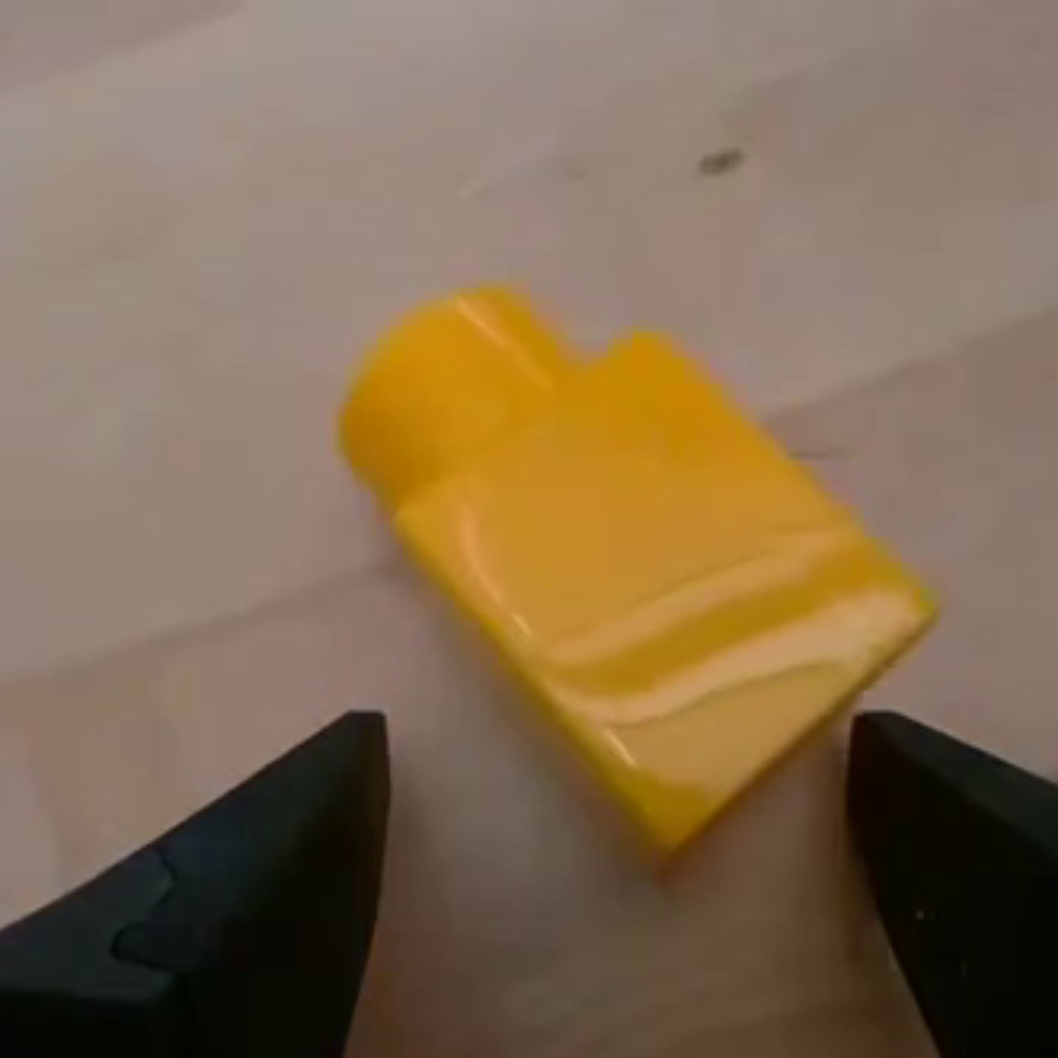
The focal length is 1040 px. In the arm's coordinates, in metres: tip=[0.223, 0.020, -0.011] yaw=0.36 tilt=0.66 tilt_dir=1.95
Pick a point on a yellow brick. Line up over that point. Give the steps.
Yellow brick: at (637, 592)
Spot straight below the gripper: (609, 766)
Gap right in the image ≈ 0.001 m
Gap up in the image ≈ 0.010 m
Image right, in the arm's axes = (cos(yaw), sin(yaw)) = (cos(0.36), sin(0.36)) = (0.936, 0.352)
Image up, in the arm's axes = (-sin(yaw), cos(yaw)) = (-0.352, 0.936)
Move = gap right × image right + gap up × image up = 0.001 × (0.936, 0.352) + 0.010 × (-0.352, 0.936) = (-0.003, 0.010) m
Target = tip + move = (0.223, 0.020) + (-0.003, 0.010) = (0.220, 0.030) m
Length of the move = √((-0.003)² + 0.010²) = 0.010 m
Lined up before the move (within 0.02 m)? 0.010 < 0.02, so yes
